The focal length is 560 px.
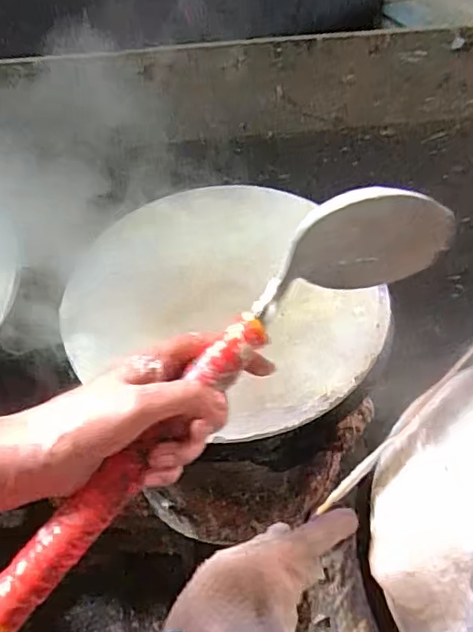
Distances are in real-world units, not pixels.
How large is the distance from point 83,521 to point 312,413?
0.322m

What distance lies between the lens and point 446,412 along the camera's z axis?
580 millimetres

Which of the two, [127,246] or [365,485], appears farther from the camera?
[127,246]

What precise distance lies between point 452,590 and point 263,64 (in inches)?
29.37

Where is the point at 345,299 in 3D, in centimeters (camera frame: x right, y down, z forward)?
(12.8, -2.0, 66.5)

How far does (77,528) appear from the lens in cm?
31.8

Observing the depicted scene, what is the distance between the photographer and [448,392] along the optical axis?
1.963ft

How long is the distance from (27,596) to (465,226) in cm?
115.3

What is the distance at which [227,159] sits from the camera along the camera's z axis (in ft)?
3.407

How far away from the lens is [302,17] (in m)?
1.274

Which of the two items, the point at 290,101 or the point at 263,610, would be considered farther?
the point at 290,101

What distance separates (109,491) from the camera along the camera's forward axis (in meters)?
0.325

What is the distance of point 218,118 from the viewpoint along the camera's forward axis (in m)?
0.967

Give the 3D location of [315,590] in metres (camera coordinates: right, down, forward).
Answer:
(0.120, 0.417, 0.854)

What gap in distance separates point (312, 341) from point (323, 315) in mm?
37

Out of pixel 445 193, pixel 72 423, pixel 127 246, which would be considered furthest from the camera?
pixel 445 193

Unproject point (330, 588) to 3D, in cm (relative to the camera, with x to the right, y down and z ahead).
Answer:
(14.2, 41.3, 85.2)

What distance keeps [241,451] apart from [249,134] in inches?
24.04

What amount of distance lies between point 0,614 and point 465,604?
1.203 feet

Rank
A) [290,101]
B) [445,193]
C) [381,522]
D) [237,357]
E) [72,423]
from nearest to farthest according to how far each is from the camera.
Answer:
[72,423], [237,357], [381,522], [290,101], [445,193]

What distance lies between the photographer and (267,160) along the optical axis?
1.046m

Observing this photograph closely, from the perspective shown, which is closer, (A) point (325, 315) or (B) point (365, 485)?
(B) point (365, 485)

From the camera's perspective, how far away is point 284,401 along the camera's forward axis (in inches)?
23.72
